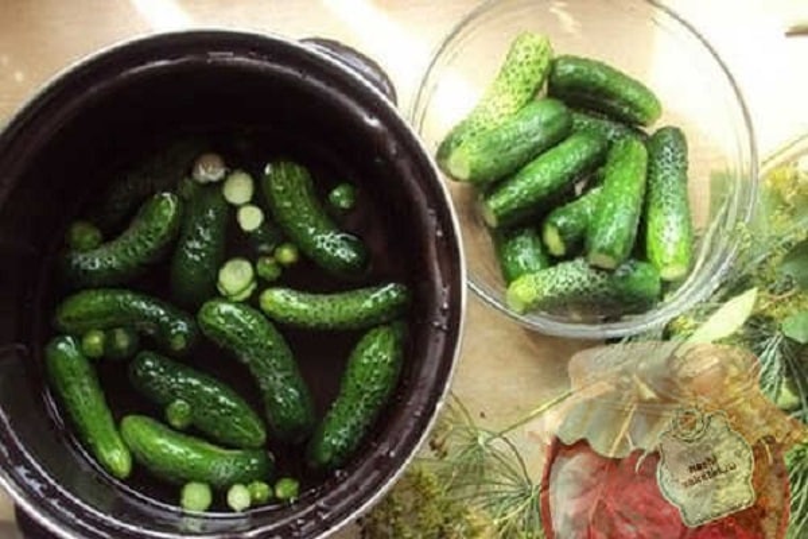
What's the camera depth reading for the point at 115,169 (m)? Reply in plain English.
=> The depth is 1.66 m.
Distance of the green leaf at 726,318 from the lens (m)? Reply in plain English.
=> About 1.67 m.
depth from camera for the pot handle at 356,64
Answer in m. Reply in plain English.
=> Maybe 1.60 m.
